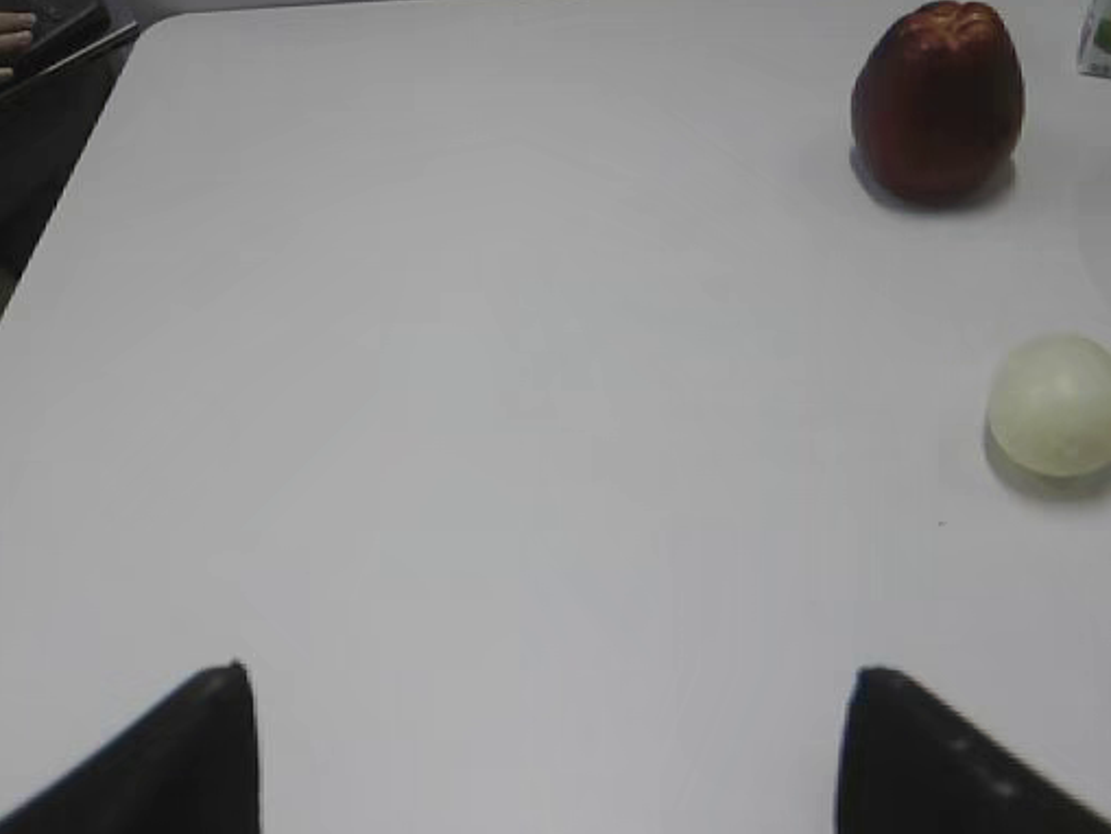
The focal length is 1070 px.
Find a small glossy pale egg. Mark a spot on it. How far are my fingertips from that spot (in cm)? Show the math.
Where the fingertips would meet: pixel (545, 755), depth: about 12.0 cm
Small glossy pale egg: pixel (1064, 404), depth: about 39.0 cm
Forward = object depth - fingertip depth = 39.0 - 12.0 = 27.0 cm
Right of the fingertips: about 19.2 cm
Down from the fingertips: about -5.4 cm
Distance = sqrt(forward^2 + right^2 + down^2) = sqrt(27.0^2 + 19.2^2 + (-5.4)^2) = 33.6 cm
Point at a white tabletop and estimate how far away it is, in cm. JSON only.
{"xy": [542, 409], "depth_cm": 45.4}
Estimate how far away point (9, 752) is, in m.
0.37
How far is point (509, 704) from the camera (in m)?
0.37
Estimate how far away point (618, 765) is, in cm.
35.1
